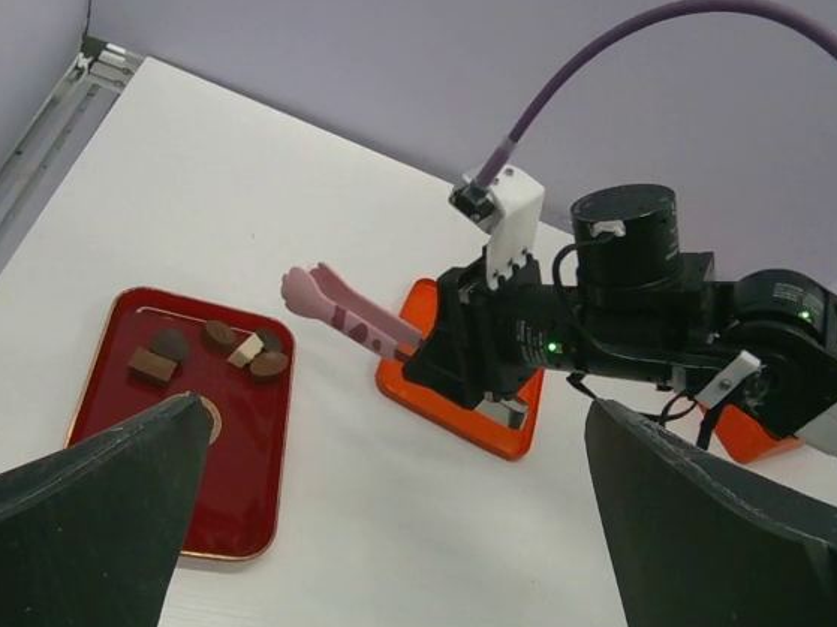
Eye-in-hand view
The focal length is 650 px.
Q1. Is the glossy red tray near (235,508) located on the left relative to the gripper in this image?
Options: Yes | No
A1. Yes

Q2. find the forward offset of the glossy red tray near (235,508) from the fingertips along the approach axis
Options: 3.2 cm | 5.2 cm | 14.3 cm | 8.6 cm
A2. 14.3 cm

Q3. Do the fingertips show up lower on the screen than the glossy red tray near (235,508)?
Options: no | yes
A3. no

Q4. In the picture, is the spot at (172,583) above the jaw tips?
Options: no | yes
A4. no

